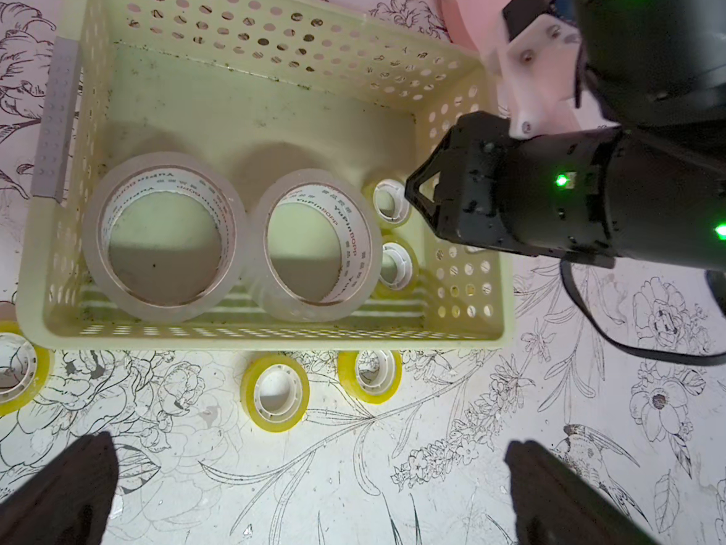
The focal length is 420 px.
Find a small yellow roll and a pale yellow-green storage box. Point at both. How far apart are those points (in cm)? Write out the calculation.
Small yellow roll: at (369, 373), depth: about 33.2 cm
Pale yellow-green storage box: at (233, 71), depth: about 33.6 cm
Difference across the image: about 25.2 cm
Depth difference = 33.6 - 33.2 = 0.4 cm
Straight-line distance = sqrt(difference across the image^2 + depth difference^2) = sqrt(25.2^2 + 0.4^2) = 25.2 cm
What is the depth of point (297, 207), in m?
0.334
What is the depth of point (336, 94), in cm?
36.8
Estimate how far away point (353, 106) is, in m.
0.373
